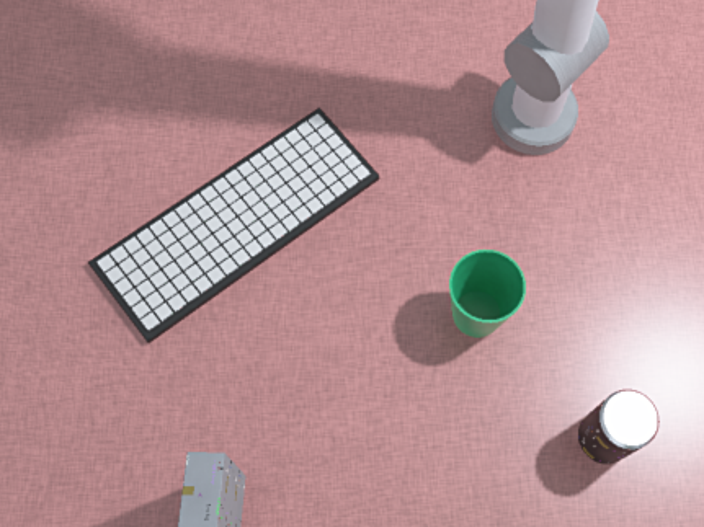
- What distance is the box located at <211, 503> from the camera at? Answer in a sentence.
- Its depth is about 91.9 cm.
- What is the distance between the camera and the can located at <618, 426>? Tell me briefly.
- 98.7 cm or so.
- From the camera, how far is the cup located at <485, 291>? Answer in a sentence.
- That's 116.1 cm.
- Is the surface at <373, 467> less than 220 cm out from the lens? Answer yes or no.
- yes
